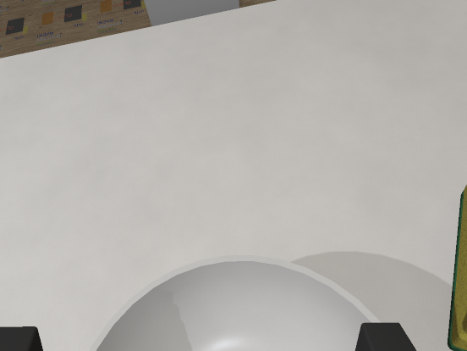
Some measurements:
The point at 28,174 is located 24cm from the end effector's fingertips.
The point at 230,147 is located 20cm from the end effector's fingertips.
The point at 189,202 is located 18cm from the end effector's fingertips.
